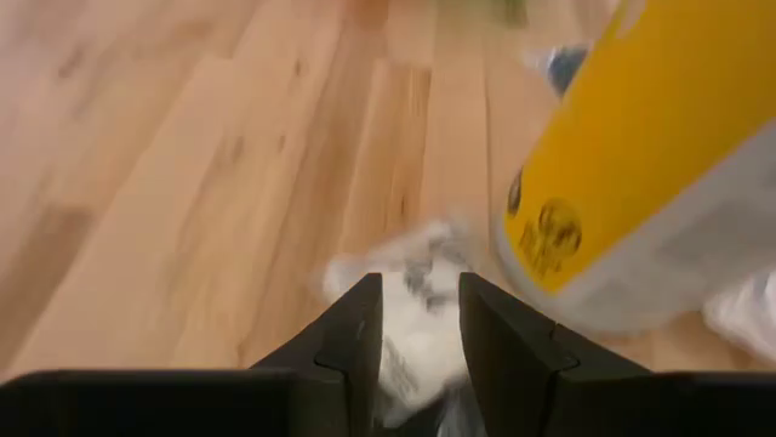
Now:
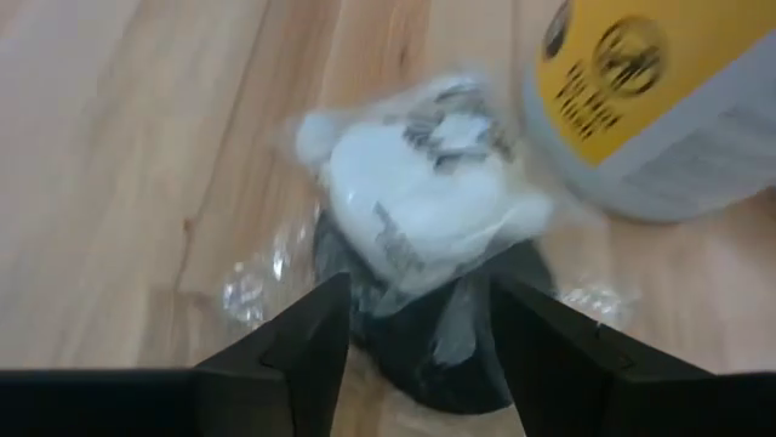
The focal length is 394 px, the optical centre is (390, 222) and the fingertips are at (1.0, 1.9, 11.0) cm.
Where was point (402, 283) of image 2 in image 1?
[405, 399]
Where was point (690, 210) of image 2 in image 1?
[634, 322]
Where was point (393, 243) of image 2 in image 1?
[396, 367]
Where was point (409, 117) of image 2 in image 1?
[407, 262]
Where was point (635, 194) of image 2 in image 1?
[591, 312]
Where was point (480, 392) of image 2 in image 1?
out of view
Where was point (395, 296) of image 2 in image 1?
[400, 410]
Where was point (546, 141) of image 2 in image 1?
[515, 274]
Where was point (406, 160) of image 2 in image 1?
[406, 301]
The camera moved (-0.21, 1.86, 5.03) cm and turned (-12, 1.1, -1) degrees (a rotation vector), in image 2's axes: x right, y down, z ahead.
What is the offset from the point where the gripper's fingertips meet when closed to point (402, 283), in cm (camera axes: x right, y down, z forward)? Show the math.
Match in image 1: (405, 399)
Lens distortion: small, but the parallax is too slight for a reliable depth
Depth by eye: about 11.7 cm
Right of the camera = (x - centre x) * depth / focal length = (402 - 390) * 11.7 / 394 = 0.4 cm
Down from the camera = (y - centre y) * depth / focal length = (283 - 222) * 11.7 / 394 = 1.8 cm
From the fingertips = (right, down, depth) - fingertips = (0.4, 1.8, 11.7) - (1.0, 1.9, 11.0) = (-0.6, -0.1, 0.7) cm
Is that point where the fingertips would close? maybe
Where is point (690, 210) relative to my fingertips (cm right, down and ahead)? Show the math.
Match in image 1: (634, 322)
Lens distortion: small
Without the rotation = (634, 322) rotated by (12, -1.1, 1) degrees = (615, 241)
Disparity in x = 615 - 690 = -75 px
Pixels from centre = 615 - 390 = 225 px
Depth = (focal length * move right - pixels from centre * move ahead) / disparity = (394 * (-0.21) - 225 * 5.03) / (-75) = (-82.74 - 1131.75) / (-75) = -1214.49 / (-75) = 16.2 cm
Right of the camera = (x - centre x) * depth / focal length = (690 - 390) * 16.2 / 394 = 12.3 cm
Down from the camera = (y - centre y) * depth / focal length = (210 - 222) * 16.2 / 394 = -0.5 cm
From the fingertips = (right, down, depth) - fingertips = (12.3, -0.5, 16.2) - (1.0, 1.9, 11.0) = (11.3, -2.4, 5.2) cm
Is that point where the fingertips would close? no
